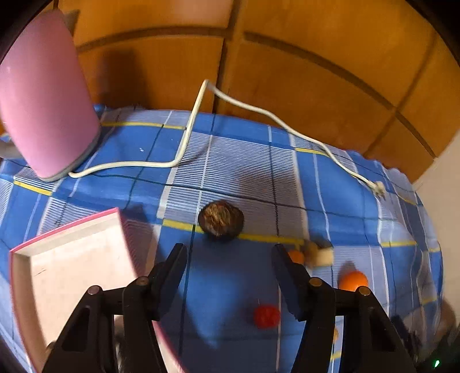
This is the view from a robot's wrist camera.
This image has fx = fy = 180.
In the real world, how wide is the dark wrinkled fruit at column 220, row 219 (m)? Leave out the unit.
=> 0.045
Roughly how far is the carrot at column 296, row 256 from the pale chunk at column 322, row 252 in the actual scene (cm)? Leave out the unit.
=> 3.0
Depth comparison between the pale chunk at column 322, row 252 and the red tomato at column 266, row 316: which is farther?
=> pale chunk
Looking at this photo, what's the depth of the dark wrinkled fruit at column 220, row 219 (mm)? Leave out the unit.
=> 169
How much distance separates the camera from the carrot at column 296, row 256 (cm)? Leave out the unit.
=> 16.9
